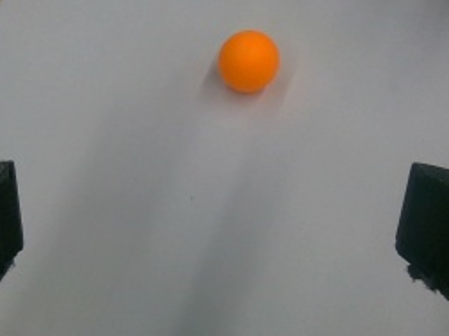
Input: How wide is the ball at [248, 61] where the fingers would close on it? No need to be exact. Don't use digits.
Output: Four centimetres
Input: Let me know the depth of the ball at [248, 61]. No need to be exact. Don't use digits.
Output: Twenty-four centimetres
